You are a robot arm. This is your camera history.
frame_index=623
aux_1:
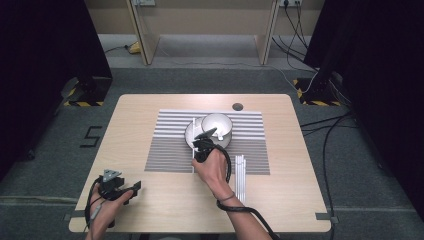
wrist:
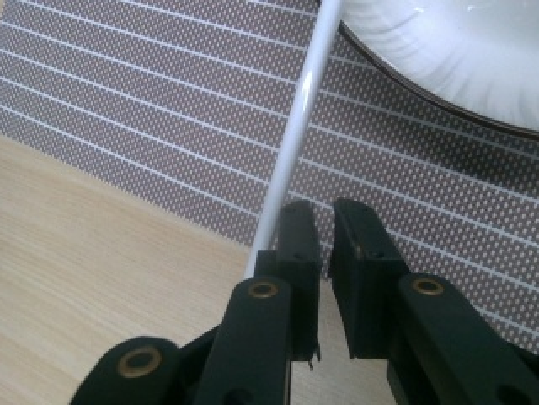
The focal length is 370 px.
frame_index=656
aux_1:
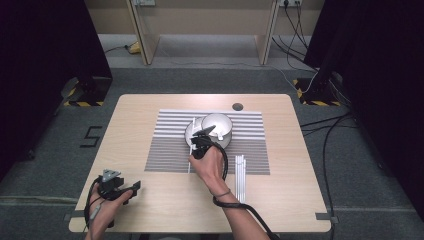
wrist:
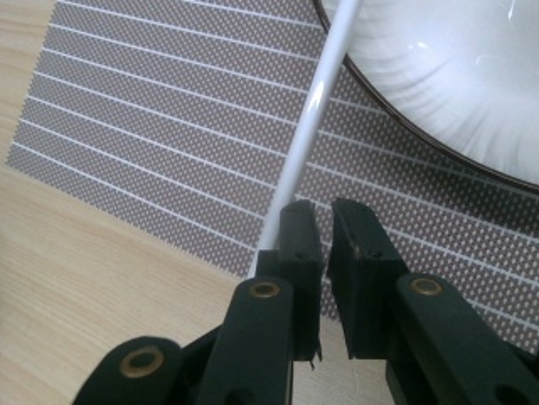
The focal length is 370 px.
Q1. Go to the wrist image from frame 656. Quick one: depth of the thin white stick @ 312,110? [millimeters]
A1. 98 mm.

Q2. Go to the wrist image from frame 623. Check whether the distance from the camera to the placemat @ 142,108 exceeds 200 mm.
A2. No.

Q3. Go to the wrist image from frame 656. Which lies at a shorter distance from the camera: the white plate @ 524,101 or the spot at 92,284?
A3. The white plate @ 524,101.

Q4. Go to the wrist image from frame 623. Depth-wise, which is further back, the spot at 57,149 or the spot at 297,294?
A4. The spot at 57,149.

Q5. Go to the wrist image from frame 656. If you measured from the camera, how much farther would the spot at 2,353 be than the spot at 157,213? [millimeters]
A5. 29 mm.

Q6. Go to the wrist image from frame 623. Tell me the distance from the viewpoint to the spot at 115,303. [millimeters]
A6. 161 mm.

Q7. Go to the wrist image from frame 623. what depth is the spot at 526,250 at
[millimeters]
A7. 111 mm.

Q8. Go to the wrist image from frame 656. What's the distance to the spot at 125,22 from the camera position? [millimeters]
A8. 176 mm.

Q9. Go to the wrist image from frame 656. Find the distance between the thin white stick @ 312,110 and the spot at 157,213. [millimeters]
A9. 94 mm.

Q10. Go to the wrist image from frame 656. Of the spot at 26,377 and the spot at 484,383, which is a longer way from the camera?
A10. The spot at 26,377.

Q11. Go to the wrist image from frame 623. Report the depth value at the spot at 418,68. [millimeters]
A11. 100 mm.

